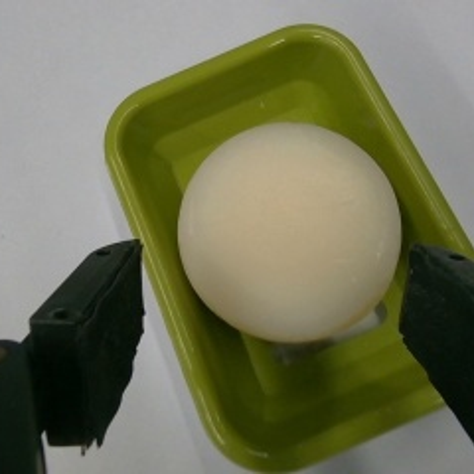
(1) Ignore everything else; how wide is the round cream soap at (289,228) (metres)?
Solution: 0.07
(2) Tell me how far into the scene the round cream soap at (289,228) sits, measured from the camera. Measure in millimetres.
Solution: 119
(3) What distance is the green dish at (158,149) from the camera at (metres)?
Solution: 0.16
